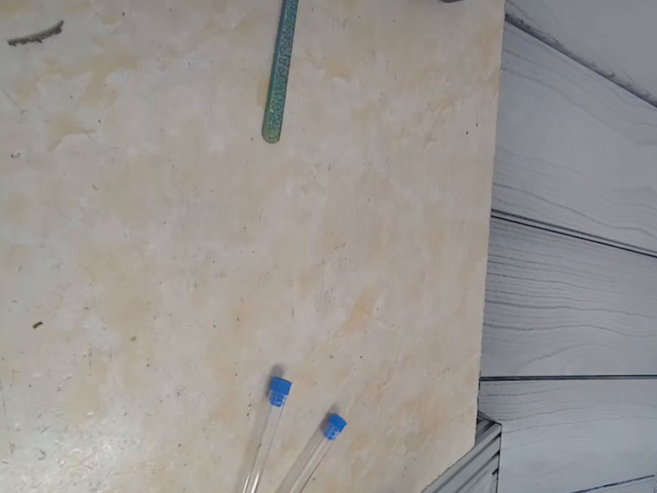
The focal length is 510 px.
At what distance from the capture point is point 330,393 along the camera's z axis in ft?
1.523

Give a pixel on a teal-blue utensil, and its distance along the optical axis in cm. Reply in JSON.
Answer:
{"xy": [288, 15], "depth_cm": 37.6}

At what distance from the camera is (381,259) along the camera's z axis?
1.627 feet

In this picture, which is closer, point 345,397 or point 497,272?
point 345,397

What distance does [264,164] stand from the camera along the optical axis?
1.244 ft

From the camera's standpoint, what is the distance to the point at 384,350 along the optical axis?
520 mm

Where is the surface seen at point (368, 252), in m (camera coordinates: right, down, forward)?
(0.038, 0.008, 0.482)

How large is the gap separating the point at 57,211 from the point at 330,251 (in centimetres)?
22.4

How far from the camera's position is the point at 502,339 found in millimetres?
747

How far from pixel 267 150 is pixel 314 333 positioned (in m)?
0.152

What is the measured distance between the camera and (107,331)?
302mm

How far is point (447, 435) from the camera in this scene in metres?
0.642

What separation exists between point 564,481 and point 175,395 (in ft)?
2.046

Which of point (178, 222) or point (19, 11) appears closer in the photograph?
point (19, 11)

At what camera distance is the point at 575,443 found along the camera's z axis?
2.297ft

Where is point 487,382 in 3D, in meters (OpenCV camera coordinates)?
(0.244, 0.199, 0.775)

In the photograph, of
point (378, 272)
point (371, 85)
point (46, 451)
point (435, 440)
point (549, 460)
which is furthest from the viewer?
point (549, 460)

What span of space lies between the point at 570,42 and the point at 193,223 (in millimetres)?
520
